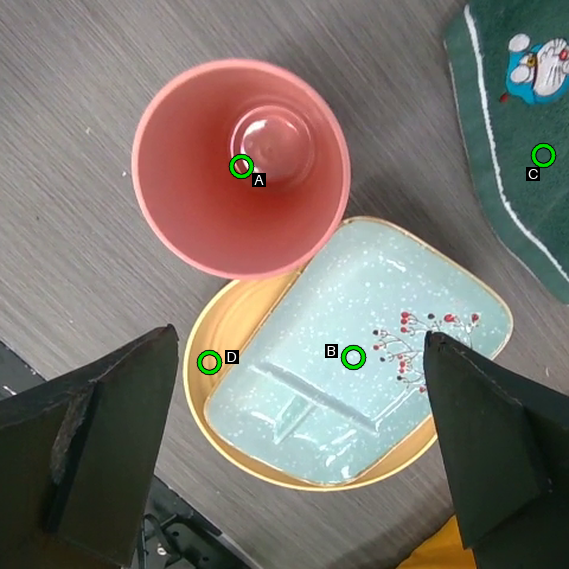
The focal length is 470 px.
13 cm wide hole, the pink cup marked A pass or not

Yep

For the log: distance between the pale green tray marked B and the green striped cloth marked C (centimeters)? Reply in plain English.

The pale green tray marked B and the green striped cloth marked C are 17.2 cm apart.

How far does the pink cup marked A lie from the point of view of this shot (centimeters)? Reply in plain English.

The scene depth at the pink cup marked A is 30.6 cm.

